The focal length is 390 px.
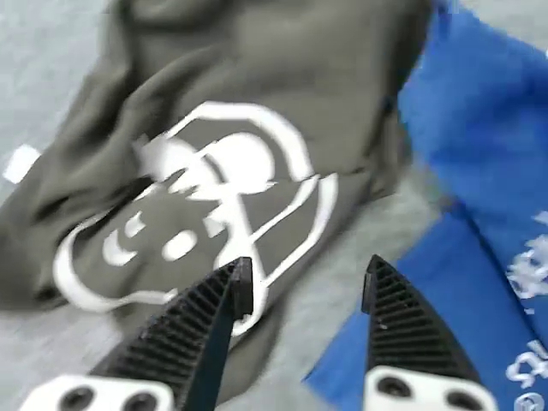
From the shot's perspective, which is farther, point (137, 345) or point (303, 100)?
point (303, 100)

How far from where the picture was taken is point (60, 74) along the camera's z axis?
0.22 m

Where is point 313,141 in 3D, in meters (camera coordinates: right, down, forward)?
(0.025, -0.031, 0.200)

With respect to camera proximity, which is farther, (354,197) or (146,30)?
(146,30)

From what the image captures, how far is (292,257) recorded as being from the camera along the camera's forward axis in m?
0.17

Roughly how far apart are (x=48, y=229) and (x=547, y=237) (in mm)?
245

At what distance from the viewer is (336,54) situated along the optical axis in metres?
0.21

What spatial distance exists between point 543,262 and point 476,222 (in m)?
0.04

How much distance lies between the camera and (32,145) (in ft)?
0.73

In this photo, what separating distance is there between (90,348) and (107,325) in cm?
1.5

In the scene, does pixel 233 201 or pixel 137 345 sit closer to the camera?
pixel 137 345

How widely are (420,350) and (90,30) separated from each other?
0.753ft

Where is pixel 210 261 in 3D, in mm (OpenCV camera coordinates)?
(-24, 26, 171)

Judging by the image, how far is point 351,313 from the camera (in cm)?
20.2

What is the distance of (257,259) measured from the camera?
171 mm

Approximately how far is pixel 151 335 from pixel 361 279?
5.33 inches

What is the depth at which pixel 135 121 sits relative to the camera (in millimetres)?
196

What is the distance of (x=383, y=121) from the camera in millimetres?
204

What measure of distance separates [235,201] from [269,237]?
2.2 cm

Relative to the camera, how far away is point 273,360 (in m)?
0.20

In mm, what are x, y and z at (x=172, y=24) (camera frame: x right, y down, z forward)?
(-49, -94, 207)

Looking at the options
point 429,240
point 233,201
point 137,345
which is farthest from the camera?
point 429,240

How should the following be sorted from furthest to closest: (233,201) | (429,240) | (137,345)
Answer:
(429,240) → (233,201) → (137,345)
